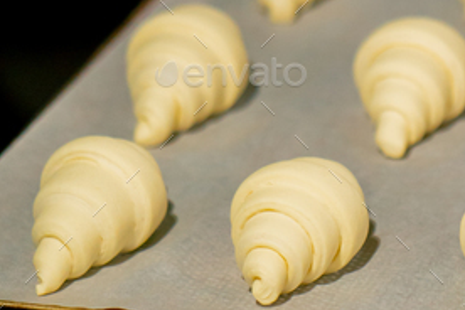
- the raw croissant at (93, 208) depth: 118.6 cm
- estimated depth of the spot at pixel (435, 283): 119.3 cm
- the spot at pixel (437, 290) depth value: 118.6 cm
